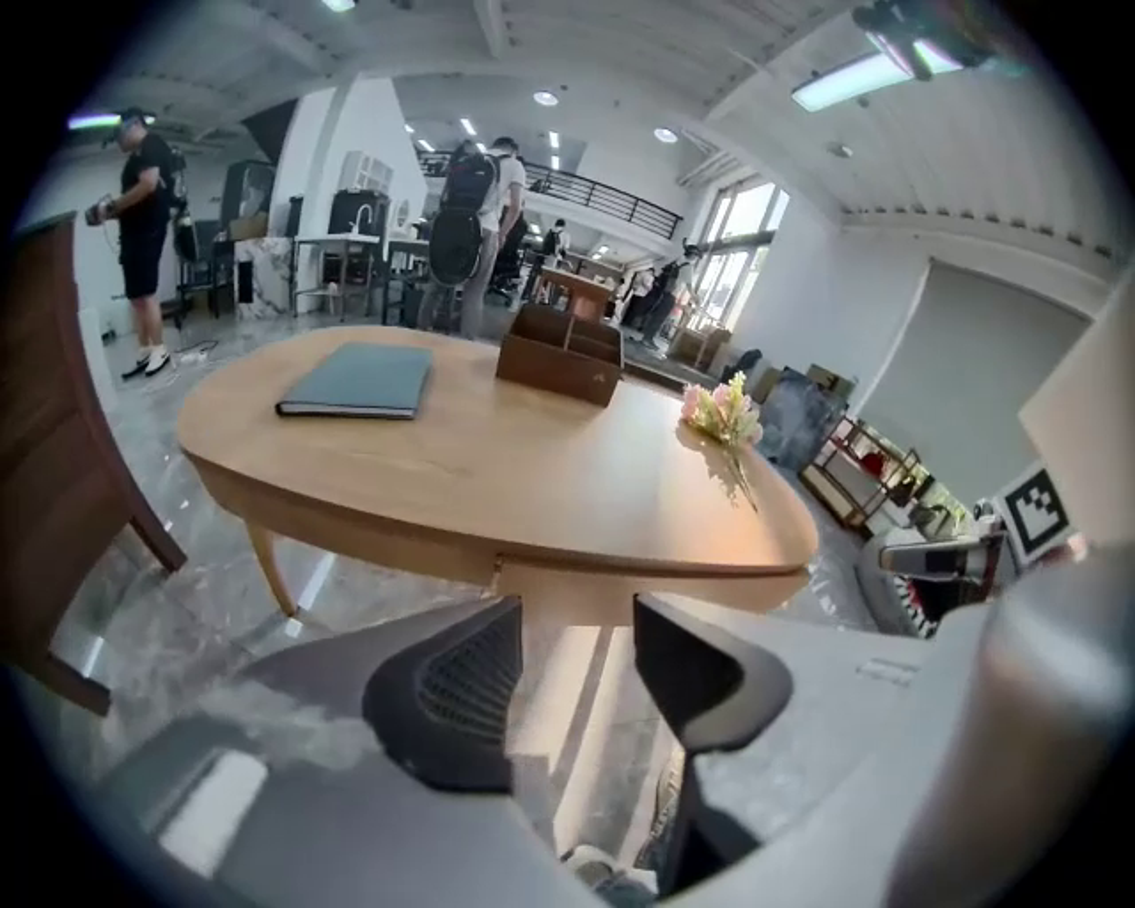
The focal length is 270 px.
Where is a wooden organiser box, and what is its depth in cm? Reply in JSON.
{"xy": [554, 352], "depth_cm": 38.3}
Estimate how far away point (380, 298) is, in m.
2.087
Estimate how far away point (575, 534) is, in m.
0.195
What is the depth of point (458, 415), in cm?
27.9
